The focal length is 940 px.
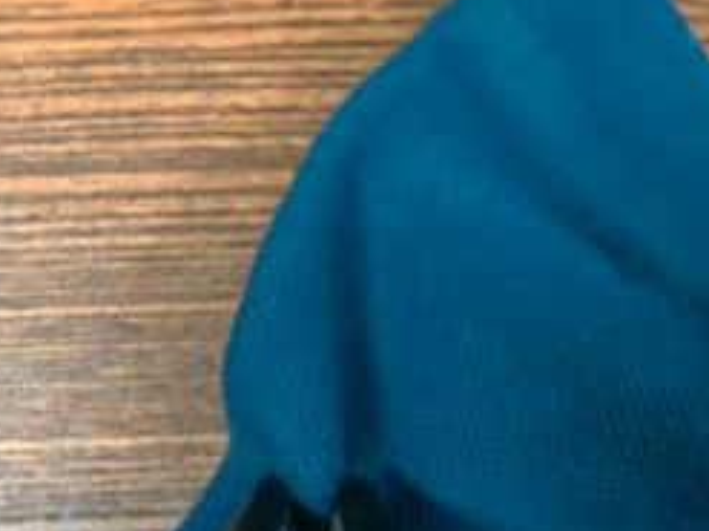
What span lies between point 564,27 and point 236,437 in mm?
66

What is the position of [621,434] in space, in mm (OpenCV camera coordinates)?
(31, 20, 111)

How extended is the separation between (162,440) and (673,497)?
0.06 metres

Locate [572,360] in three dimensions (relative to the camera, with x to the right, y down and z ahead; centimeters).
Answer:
(2.6, 1.1, 11.4)

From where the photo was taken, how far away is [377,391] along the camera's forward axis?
0.367 feet

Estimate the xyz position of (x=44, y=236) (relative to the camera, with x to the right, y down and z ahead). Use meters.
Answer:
(-0.039, -0.004, 0.115)

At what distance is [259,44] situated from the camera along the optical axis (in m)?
0.12

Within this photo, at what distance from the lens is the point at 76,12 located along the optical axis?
12.3cm

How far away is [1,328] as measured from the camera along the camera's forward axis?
0.11m

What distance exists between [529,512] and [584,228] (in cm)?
3.5

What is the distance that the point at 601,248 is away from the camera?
11.7 centimetres

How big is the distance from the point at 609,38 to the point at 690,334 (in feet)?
0.13

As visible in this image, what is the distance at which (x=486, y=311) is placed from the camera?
115mm

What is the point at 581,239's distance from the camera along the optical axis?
0.385 ft

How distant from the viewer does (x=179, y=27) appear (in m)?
0.12

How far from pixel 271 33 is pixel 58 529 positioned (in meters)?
0.07

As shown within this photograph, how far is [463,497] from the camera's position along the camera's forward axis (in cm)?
11.0
